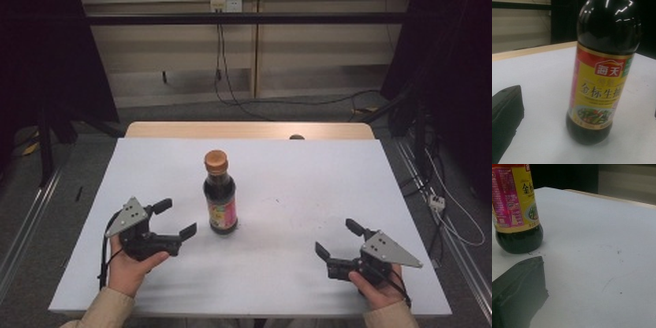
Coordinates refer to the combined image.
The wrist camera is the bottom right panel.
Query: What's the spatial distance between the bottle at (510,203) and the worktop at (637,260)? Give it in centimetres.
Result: 17.9
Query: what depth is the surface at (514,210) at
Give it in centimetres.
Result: 26.3
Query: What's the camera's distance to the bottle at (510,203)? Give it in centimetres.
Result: 25.9
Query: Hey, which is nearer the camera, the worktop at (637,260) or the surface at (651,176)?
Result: worktop at (637,260)
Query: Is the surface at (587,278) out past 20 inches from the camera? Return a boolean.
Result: False
